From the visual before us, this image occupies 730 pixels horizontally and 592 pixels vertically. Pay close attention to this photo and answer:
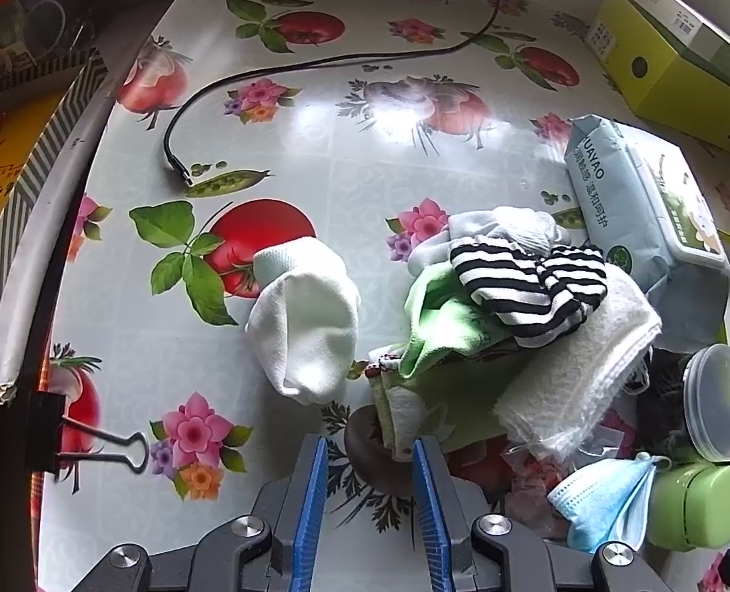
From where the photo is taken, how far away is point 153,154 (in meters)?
0.260

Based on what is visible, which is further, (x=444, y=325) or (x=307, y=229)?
(x=307, y=229)

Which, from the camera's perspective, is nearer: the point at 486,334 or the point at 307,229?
the point at 486,334

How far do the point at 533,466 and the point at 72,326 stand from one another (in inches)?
11.12

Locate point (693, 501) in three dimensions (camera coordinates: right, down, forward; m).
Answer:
(0.183, 0.106, 0.150)

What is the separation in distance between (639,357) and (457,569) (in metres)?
0.165

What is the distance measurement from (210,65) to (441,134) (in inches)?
8.08

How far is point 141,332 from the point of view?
216 millimetres

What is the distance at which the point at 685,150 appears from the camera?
337 mm

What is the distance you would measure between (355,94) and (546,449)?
281 millimetres

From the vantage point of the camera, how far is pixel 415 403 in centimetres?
17.8

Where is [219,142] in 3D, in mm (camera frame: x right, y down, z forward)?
(-105, -114, 271)

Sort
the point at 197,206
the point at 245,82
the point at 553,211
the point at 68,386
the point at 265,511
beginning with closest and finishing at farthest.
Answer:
the point at 265,511 → the point at 68,386 → the point at 197,206 → the point at 553,211 → the point at 245,82

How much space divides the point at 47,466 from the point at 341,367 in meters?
0.197

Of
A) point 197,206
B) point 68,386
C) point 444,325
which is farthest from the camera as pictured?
point 197,206

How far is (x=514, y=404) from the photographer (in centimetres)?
16.8

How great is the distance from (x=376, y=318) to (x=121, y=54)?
0.403m

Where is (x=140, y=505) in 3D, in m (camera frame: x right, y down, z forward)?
(-0.125, 0.111, 0.179)

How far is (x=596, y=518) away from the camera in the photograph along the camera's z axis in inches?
5.42

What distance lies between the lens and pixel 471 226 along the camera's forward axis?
0.210 m

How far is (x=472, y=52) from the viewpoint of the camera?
34.2cm

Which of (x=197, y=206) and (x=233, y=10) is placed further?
(x=233, y=10)

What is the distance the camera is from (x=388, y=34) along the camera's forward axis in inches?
13.45
